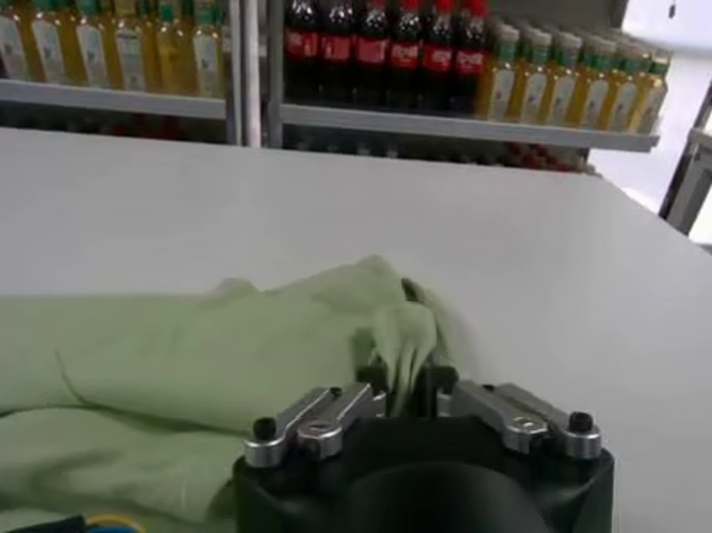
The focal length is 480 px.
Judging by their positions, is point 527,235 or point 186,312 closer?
point 186,312

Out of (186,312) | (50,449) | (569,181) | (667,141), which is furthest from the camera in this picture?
(667,141)

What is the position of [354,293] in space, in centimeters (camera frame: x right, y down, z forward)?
(0.0, 1.6, 28.6)

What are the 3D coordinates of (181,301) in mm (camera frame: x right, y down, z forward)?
(-99, 21, 284)

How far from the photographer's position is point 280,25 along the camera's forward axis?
953mm

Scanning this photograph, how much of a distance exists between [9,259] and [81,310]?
84mm

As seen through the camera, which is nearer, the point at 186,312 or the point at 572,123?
the point at 186,312

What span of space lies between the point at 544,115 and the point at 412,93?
1.017 ft

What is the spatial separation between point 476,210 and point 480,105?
0.71 metres

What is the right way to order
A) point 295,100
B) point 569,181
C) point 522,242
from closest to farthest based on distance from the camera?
1. point 522,242
2. point 569,181
3. point 295,100

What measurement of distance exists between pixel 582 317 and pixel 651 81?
0.99 meters

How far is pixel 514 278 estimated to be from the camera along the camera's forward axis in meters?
0.35

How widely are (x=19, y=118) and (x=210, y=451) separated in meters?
1.33

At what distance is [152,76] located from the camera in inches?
40.08

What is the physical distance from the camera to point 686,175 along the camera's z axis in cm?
97.7

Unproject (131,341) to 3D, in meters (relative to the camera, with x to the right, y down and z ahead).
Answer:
(-0.113, 0.038, 0.252)

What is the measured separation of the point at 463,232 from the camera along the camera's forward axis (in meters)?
0.41

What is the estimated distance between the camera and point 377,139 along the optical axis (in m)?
1.27

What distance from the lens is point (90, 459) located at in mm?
191

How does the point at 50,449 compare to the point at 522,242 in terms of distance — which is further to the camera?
the point at 522,242

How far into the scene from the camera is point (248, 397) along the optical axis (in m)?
0.25

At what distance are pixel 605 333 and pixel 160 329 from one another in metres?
0.27

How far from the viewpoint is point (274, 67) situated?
96.9 cm
